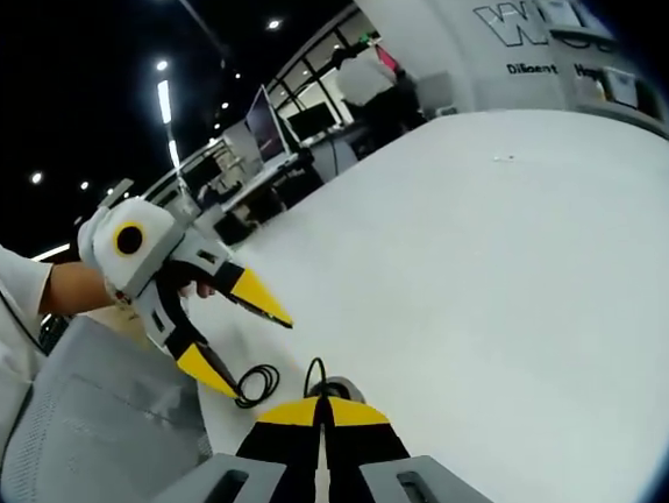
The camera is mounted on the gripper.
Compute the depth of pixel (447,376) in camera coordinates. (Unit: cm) 13.5 centimeters, roughly.
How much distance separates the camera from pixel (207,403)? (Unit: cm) 20.6 centimeters.
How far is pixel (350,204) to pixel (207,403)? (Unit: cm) It's about 40.0 centimeters.
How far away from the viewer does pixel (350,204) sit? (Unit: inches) It's 18.3 inches away.
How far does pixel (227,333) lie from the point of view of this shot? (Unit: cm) It's about 30.3 centimeters away.
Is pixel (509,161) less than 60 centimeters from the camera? yes
